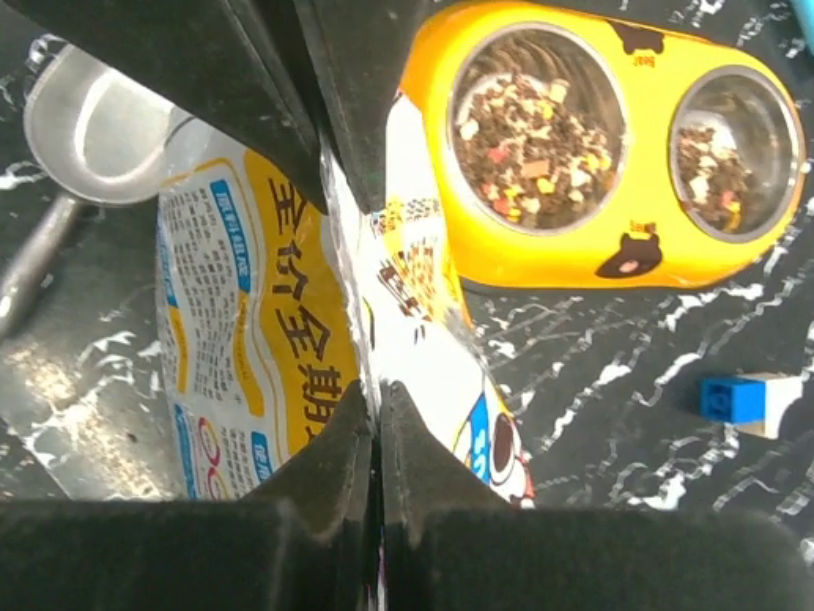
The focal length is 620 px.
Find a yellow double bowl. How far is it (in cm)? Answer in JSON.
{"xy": [647, 84], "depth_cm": 43.3}
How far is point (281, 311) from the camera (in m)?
0.174
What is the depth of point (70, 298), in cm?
35.9
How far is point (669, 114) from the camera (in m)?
0.441
